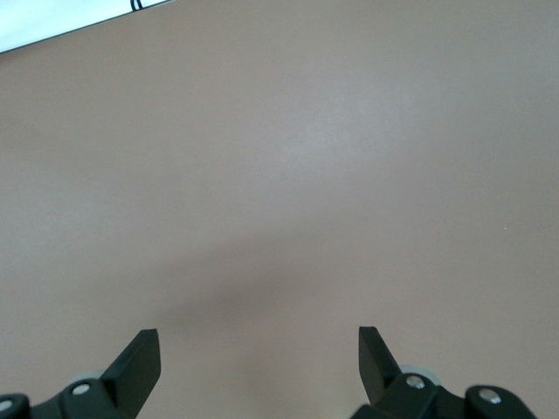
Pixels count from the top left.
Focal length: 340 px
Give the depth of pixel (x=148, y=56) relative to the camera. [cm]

Roughly 64.4 centimetres

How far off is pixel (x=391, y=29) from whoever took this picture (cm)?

Roughly 62.1 centimetres

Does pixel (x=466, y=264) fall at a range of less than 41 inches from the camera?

Yes

